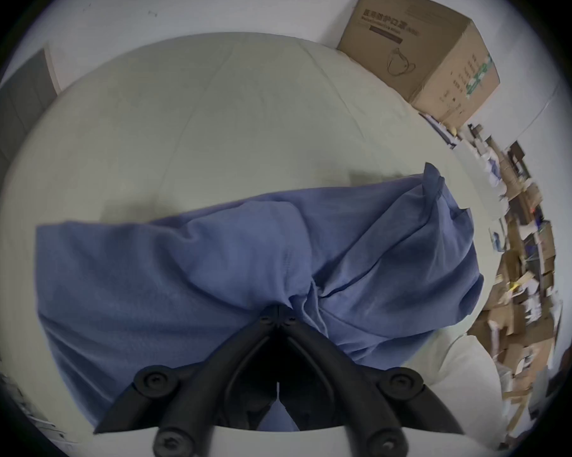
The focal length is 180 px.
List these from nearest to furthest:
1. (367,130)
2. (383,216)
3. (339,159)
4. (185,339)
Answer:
(185,339) < (383,216) < (339,159) < (367,130)

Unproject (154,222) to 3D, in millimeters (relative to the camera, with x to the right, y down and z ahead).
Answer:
(-97, -5, 110)

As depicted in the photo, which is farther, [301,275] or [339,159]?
[339,159]

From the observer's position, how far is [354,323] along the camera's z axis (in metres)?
0.121

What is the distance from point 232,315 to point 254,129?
0.173m

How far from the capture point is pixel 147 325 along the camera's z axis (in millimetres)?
88

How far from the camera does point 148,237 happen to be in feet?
0.329

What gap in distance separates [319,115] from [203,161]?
0.164 m

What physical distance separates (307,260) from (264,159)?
9.7 cm

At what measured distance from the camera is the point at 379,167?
196 millimetres

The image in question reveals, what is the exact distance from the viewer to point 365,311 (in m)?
0.124

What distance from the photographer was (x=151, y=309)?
0.299ft

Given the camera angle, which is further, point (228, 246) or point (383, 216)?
point (383, 216)

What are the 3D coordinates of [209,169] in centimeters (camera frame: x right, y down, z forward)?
(-6.4, -5.1, 13.8)

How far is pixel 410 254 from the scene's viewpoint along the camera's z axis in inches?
5.58

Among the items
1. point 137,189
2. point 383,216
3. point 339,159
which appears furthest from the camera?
point 339,159

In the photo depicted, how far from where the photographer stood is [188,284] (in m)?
0.103

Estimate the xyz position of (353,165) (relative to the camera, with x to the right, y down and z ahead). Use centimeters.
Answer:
(7.4, -6.9, 18.1)

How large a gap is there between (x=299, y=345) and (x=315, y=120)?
0.230 m

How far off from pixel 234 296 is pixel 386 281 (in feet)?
0.401

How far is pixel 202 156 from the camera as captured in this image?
141 millimetres

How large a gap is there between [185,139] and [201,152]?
0.093 feet

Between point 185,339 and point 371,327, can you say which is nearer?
point 185,339
